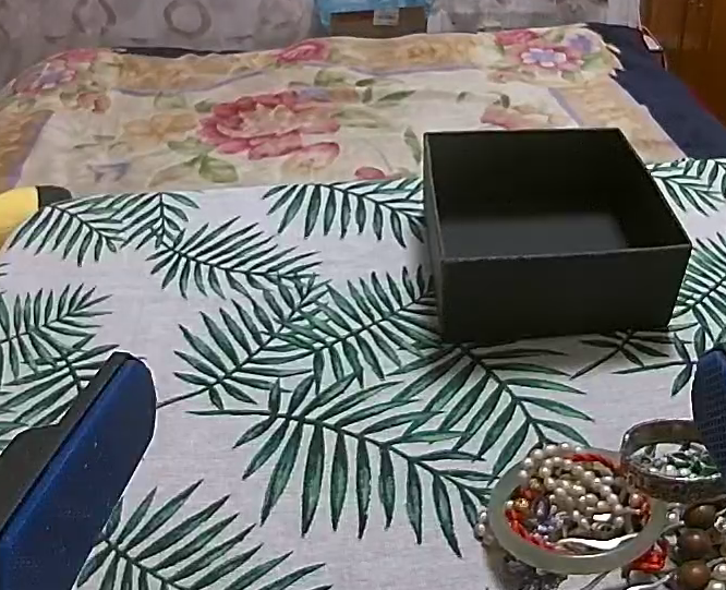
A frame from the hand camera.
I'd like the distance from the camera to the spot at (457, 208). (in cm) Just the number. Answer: 42.7
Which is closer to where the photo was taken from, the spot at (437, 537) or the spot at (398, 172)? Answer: spot at (437, 537)
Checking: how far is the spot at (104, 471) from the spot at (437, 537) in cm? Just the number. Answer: 19.5
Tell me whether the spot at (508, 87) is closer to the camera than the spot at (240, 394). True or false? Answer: False.
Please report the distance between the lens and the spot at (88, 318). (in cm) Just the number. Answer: 37.2
